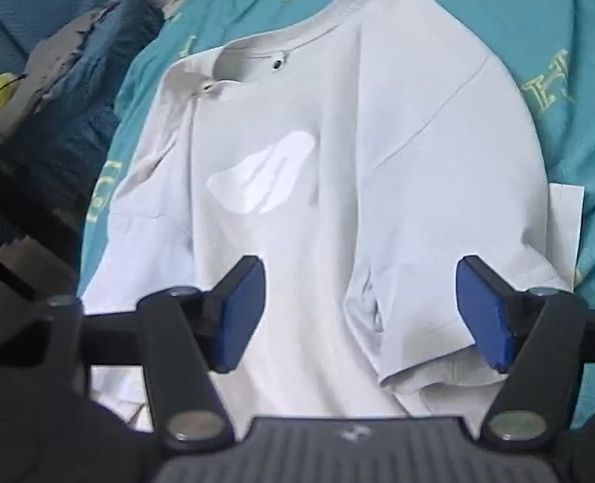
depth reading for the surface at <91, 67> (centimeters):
101.0
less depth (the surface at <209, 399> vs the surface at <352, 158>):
surface at <209, 399>
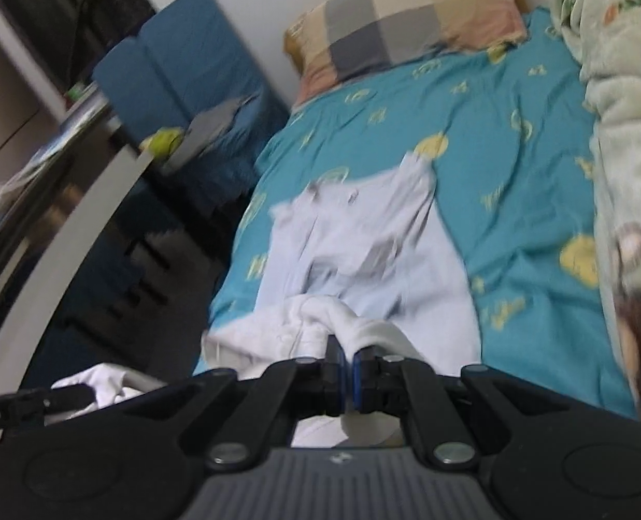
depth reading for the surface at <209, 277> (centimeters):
153.3
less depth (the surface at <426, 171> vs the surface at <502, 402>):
surface at <502, 402>
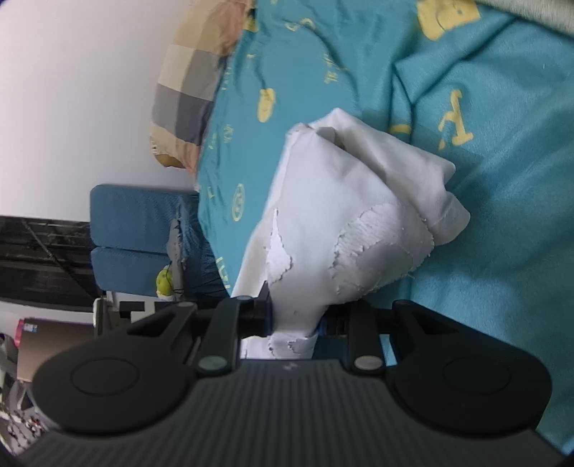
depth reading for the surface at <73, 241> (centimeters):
134.3
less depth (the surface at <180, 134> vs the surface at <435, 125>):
surface at <435, 125>
